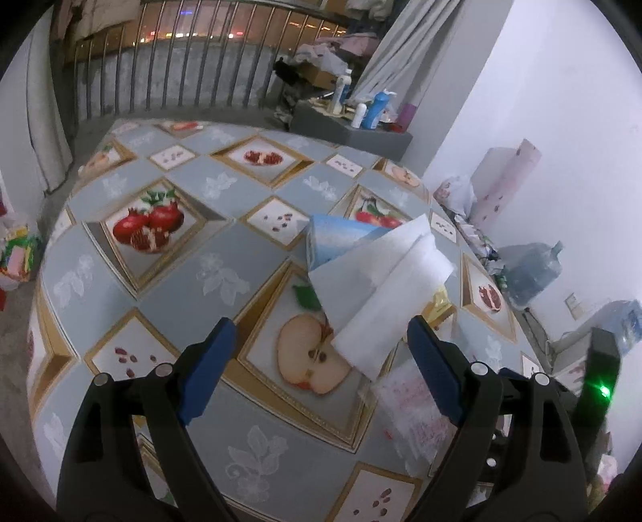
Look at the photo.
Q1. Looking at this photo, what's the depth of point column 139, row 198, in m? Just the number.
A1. 0.229

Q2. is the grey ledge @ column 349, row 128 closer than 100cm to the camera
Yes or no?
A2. yes

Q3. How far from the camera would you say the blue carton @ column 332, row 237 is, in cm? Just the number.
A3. 23.9

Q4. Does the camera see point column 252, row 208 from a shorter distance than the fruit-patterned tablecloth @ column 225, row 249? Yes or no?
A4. no

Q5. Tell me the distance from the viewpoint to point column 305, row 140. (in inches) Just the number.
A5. 17.7

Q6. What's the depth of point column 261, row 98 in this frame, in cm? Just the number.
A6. 187.6

